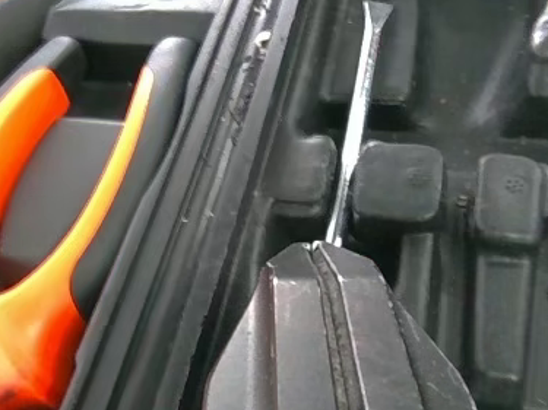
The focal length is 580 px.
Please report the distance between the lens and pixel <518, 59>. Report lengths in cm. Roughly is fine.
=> roughly 14 centimeters
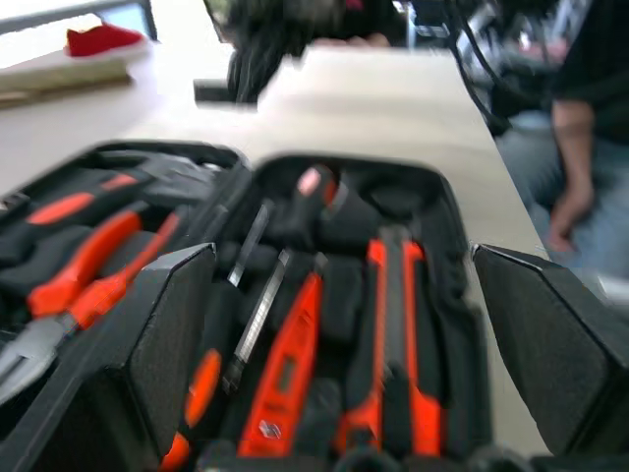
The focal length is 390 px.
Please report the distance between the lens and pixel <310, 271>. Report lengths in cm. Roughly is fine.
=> roughly 20 centimeters
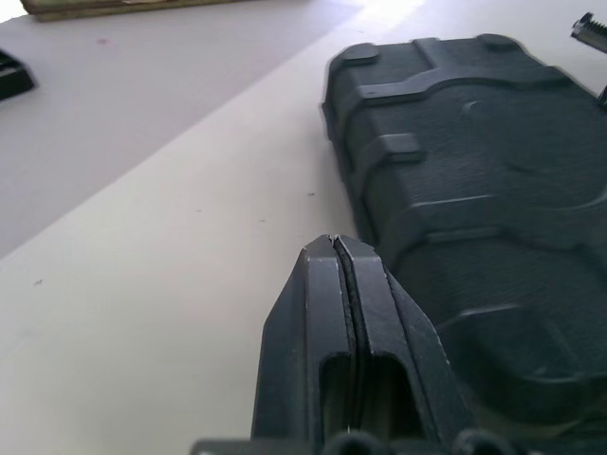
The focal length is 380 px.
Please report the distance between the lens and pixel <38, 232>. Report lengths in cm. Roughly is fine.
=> roughly 22 centimeters
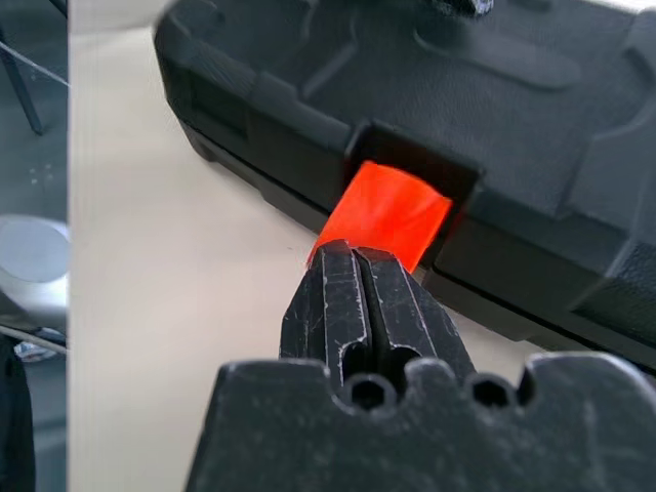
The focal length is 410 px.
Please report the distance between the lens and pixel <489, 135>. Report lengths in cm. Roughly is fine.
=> roughly 12 centimeters
